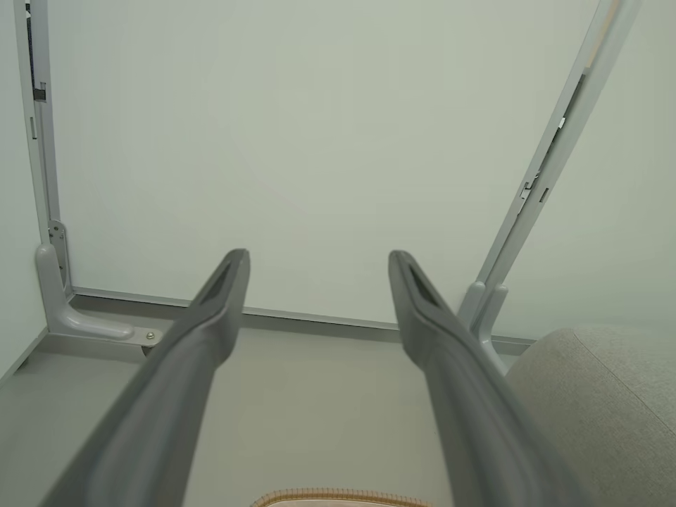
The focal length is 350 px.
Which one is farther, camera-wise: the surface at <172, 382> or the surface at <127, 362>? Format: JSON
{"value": "surface at <127, 362>"}

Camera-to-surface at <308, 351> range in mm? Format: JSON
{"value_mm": 854}

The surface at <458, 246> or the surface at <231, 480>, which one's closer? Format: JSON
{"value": "surface at <231, 480>"}

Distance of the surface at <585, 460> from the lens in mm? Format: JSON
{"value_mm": 483}

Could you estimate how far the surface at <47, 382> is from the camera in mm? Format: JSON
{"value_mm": 599}

